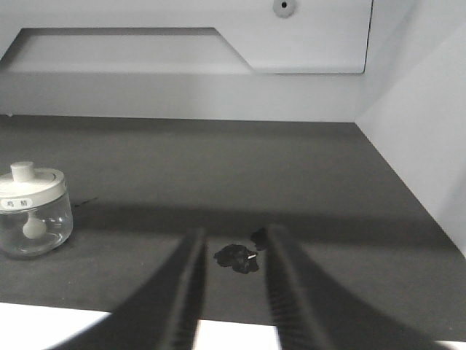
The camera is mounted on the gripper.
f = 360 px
Q1. As the camera sees it, are both 'the gripper isn't right of the jar' and 'the jar isn't left of the gripper' true?
A1. no

Q2. Suppose the jar gets nudged to the left in the picture; would it end up more centred?
A2. no

Q3. Suppose a fan blew on the lid from the side that faces the centre of the picture. Which way would it get pushed, left or right?
A3. left

Q4. Is the statement 'the lid is to the right of the gripper, as the camera sees it' true or false?
A4. false

